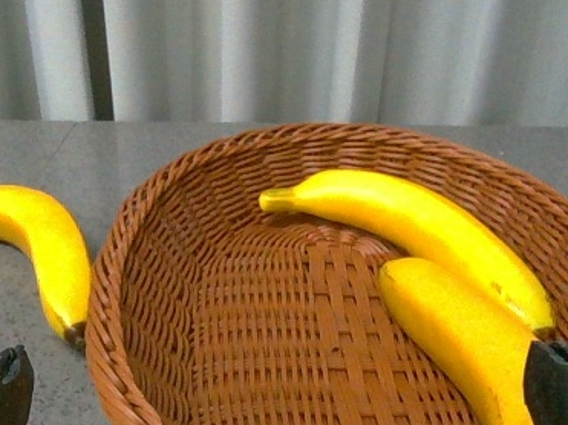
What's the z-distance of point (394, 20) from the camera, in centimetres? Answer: ~64.8 cm
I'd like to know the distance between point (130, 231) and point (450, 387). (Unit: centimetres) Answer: ~17.7 cm
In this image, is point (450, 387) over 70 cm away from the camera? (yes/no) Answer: No
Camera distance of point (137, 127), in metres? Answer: ~0.618 m
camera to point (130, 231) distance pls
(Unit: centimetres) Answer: ~30.9 cm
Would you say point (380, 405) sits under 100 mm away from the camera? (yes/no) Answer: No
